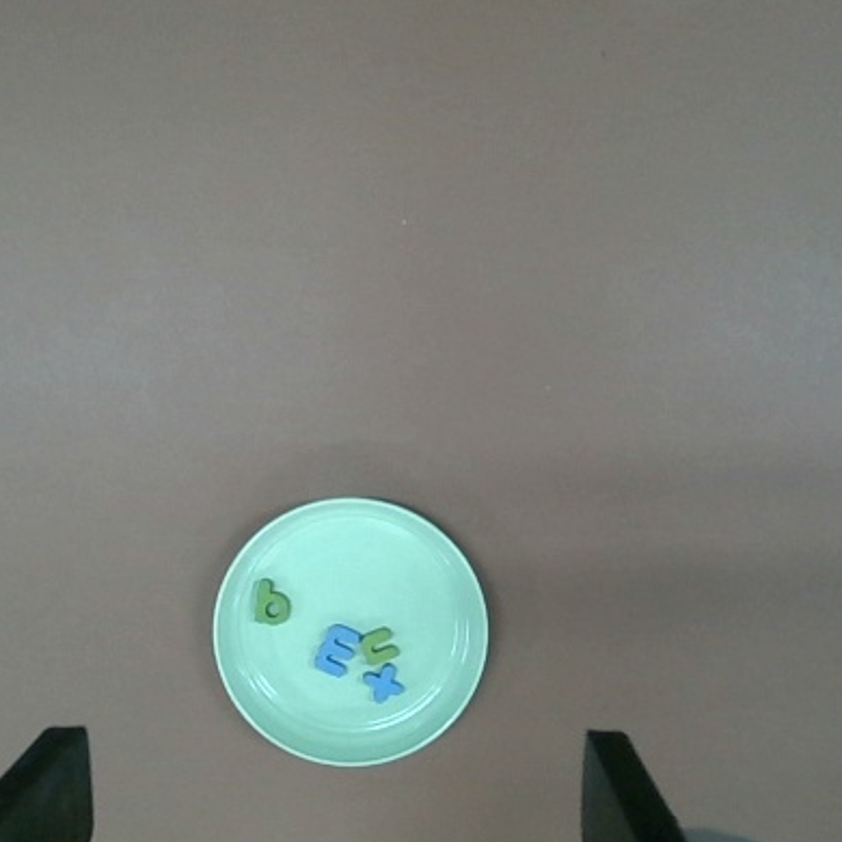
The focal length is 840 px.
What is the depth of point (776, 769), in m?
0.645
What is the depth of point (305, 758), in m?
0.645
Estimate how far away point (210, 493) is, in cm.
62.7
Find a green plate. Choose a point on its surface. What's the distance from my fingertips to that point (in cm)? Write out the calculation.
Where the fingertips would meet: pixel (336, 778), depth: about 16.4 cm
Green plate: pixel (361, 566), depth: about 62.8 cm
Forward = object depth - fingertip depth = 62.8 - 16.4 = 46.4 cm
Right of the fingertips: about -1.0 cm
Down from the fingertips: about 1.6 cm
Straight-line distance = sqrt(forward^2 + right^2 + down^2) = sqrt(46.4^2 + (-1.0)^2 + 1.6^2) = 46.4 cm
